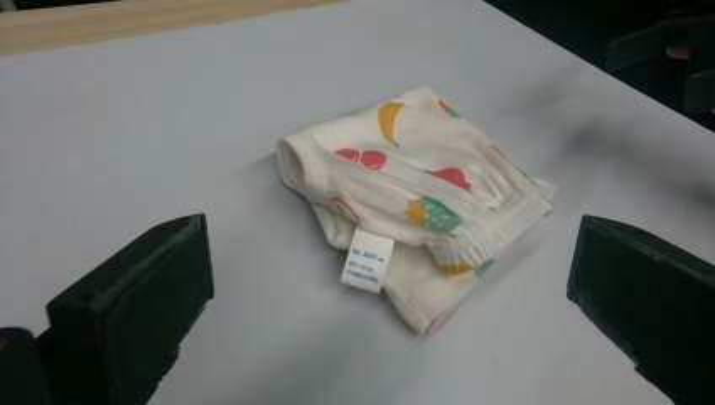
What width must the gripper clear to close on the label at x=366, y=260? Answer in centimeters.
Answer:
2.0 centimeters
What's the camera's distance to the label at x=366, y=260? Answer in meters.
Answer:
0.181 meters
